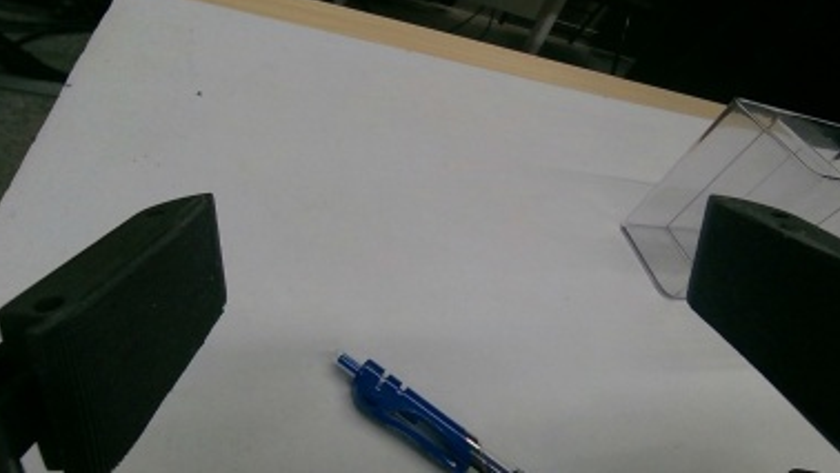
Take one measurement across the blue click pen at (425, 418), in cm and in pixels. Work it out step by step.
Actual size ~ 1.3 cm
Edge pixels: (412, 438), (434, 407)
Size in the image = sqrt((434 - 412)**2 + (438 - 407)**2) = 38 px
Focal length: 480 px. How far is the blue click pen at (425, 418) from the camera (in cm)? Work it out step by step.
Depth = focal length * actual size / size in the image = 480 * 1.3 / 38 = 16.4 cm
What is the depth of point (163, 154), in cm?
22.9
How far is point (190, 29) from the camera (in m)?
0.306
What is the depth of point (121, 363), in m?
0.064
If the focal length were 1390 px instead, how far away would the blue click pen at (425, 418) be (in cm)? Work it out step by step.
Depth = focal length * actual size / size in the image = 1390 * 1.3 / 38 = 47.6 cm
